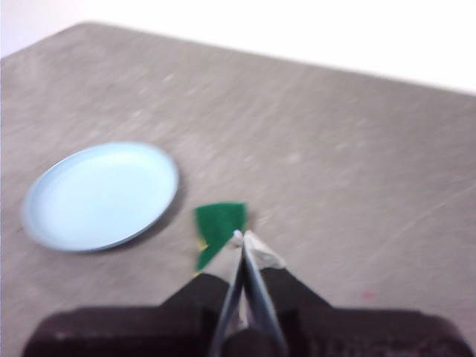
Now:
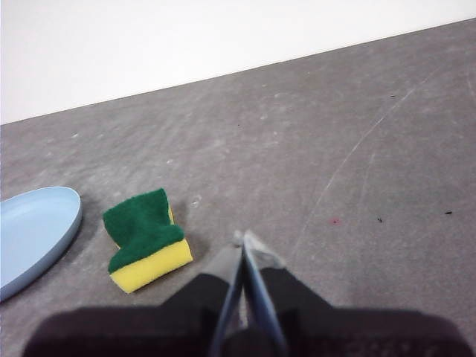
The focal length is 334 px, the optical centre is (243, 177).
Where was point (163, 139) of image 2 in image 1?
[248, 127]
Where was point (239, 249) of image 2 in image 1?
on the gripper
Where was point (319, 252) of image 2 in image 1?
hidden
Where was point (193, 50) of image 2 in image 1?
[298, 31]
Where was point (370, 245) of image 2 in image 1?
hidden
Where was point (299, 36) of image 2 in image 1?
[406, 60]
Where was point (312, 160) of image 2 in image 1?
[371, 221]
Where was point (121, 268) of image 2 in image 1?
hidden
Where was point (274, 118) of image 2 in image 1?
[351, 152]
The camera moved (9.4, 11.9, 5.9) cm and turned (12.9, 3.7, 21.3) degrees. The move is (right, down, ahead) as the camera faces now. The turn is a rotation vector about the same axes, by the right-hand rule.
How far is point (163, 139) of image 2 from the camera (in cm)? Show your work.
Match in image 1: (248, 127)
Lens distortion: small
Corrected for the turn = (248, 127) rotated by (-12.9, -3.7, -21.3) degrees = (222, 206)
Parallax in y = 206 - 139 = 67 px
Pixels from centre = 206 - 177 = 29 px
Depth = (focal length × move down - pixels from centre × move ahead) / parallax = (334 × 11.9 - 29 × 5.9) / 67 = (3974.6 - 171.1) / 67 = 3803.5 / 67 = 56.8 cm
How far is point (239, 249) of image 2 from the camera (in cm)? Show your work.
Match in image 1: it moves with the camera, so can't triangulate
Depth ≈ 11.3 cm
